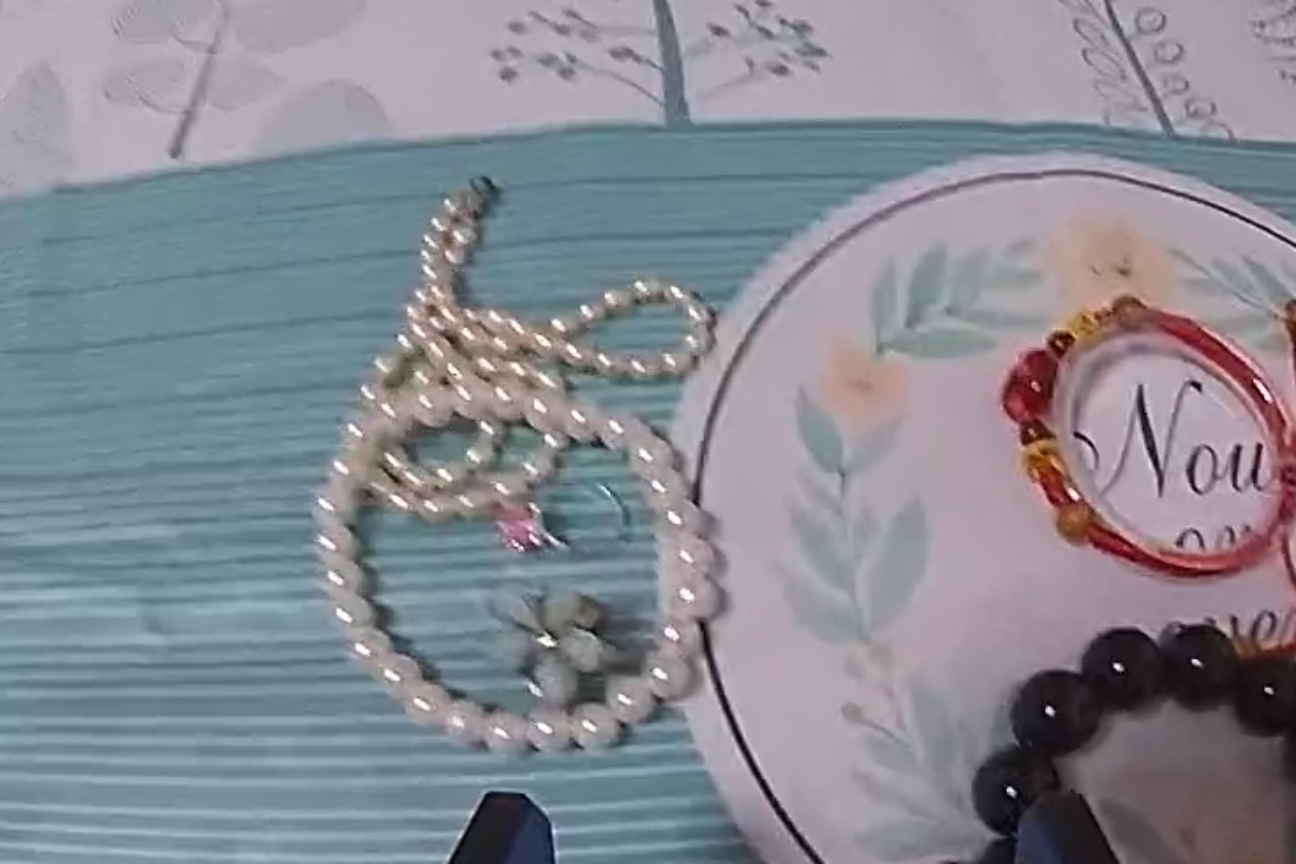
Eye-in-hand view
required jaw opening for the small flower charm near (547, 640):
2.0 cm
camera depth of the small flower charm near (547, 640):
18.4 cm
